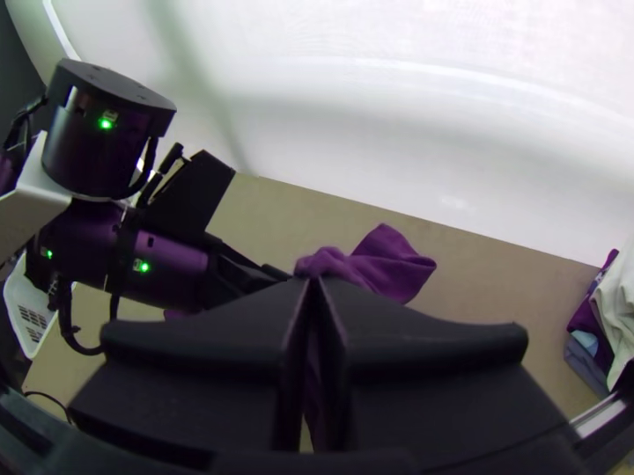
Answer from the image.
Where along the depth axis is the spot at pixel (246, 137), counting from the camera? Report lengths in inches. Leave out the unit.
25.6
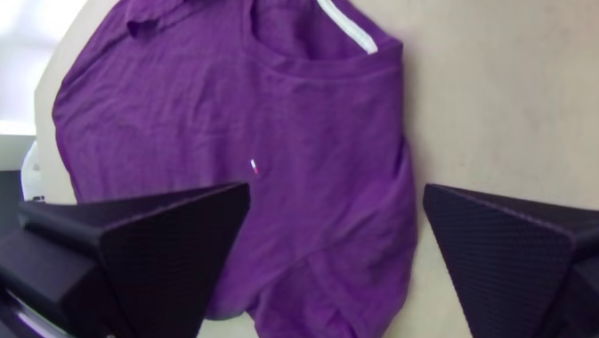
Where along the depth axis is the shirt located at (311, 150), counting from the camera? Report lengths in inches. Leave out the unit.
9.3
